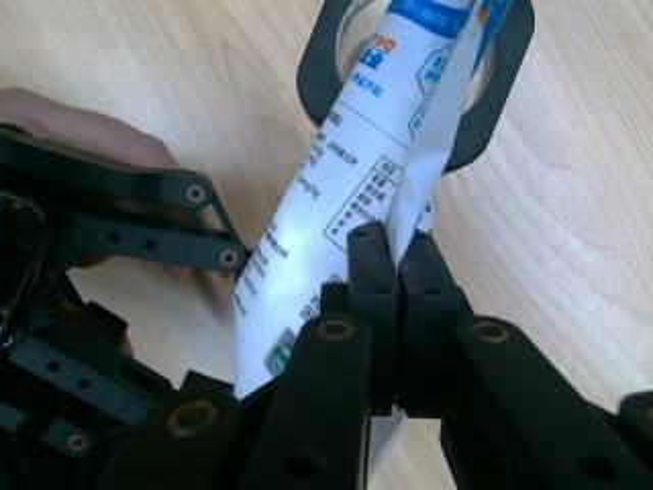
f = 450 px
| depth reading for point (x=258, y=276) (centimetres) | 13 |
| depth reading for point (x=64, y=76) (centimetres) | 25 |
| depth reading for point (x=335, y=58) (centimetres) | 16 |
